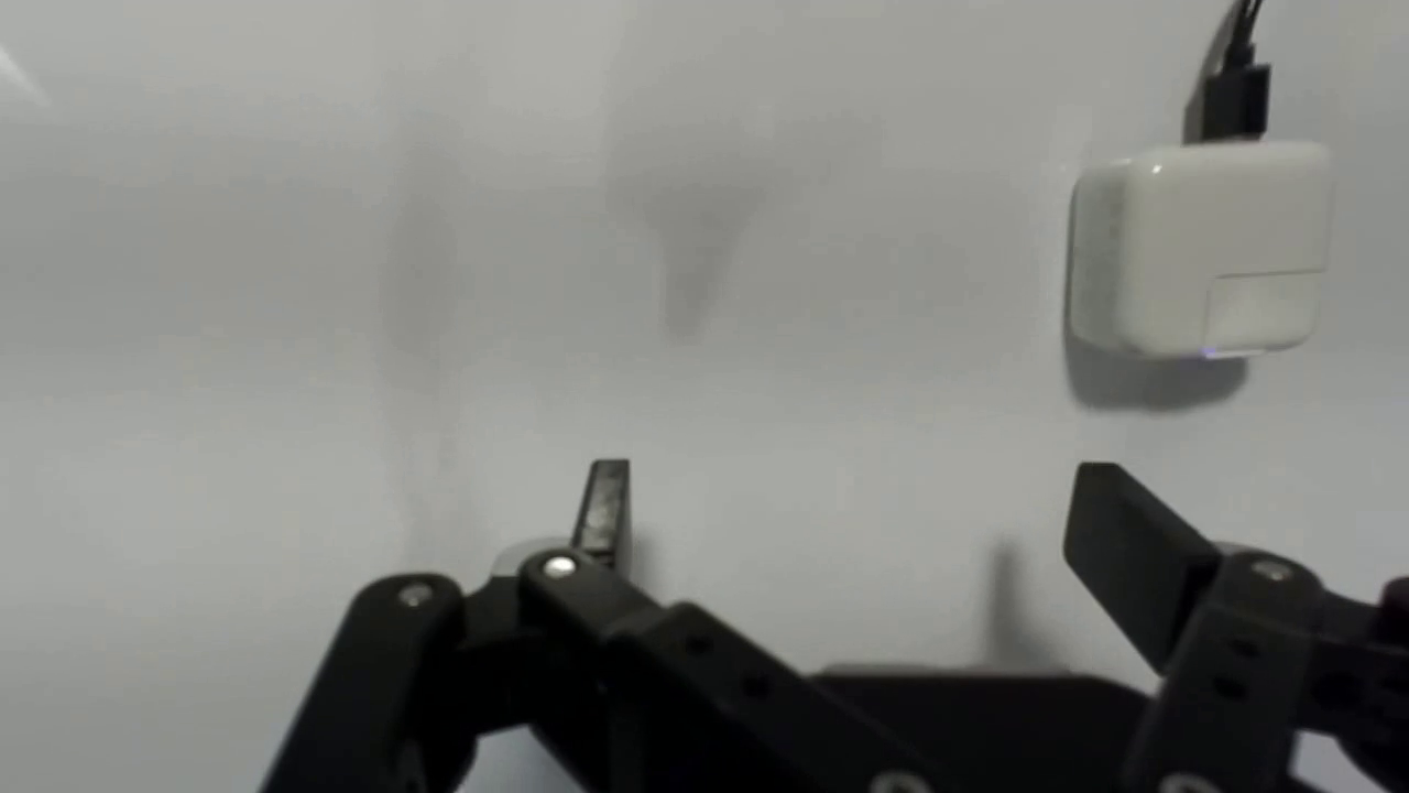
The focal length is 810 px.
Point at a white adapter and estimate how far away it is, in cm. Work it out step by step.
Location: (1201, 224)
Opposite edges: (1200, 144), (1200, 357)
Size in the image = 357 − 144 = 213 px
True size ≈ 4.6 cm
Distance = focal length × true size / size in the image = 810 × 4.6 / 213 = 17.5 cm
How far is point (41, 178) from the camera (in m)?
0.186
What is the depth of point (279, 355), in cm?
19.7
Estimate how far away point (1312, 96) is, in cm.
19.9
